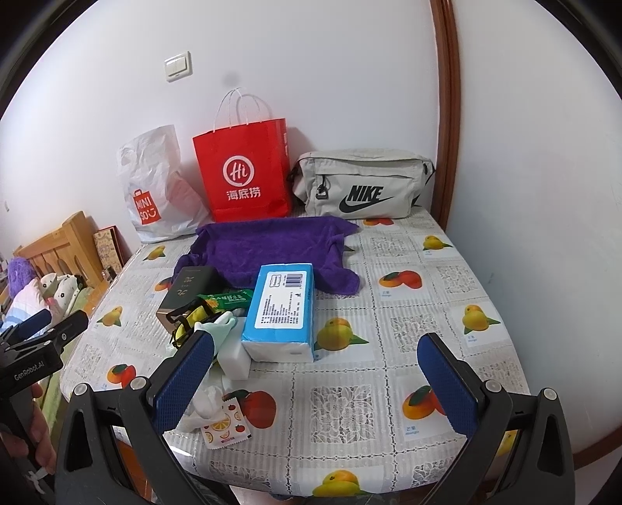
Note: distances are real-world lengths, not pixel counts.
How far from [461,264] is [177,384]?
541mm

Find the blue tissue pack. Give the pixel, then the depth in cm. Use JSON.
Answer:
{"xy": [280, 306], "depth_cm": 32.8}

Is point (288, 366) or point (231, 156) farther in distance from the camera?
point (231, 156)

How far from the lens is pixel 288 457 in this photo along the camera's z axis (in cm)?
21.2

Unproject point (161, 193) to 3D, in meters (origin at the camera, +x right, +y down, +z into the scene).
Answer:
(-0.399, -0.182, 0.507)

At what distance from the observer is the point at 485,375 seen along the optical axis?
0.851 ft

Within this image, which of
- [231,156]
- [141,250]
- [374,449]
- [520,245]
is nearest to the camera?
[374,449]

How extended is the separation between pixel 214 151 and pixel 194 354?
1.936 feet

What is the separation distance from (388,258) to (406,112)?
1.545 ft

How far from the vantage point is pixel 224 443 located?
0.221m

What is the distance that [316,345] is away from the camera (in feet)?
1.120

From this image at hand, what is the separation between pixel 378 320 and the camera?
0.370 m

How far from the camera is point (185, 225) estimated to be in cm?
60.0

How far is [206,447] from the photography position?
0.701 feet

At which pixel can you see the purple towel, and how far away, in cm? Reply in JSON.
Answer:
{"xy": [272, 248], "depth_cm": 54.2}

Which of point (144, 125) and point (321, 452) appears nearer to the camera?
point (321, 452)

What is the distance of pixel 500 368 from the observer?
0.855 feet

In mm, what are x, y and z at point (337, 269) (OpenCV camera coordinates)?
(37, 9, 419)

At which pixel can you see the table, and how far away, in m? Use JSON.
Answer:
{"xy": [407, 272], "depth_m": 0.454}

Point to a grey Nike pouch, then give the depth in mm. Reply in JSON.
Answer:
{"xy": [361, 182], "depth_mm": 574}

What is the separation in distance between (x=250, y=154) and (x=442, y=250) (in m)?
0.522
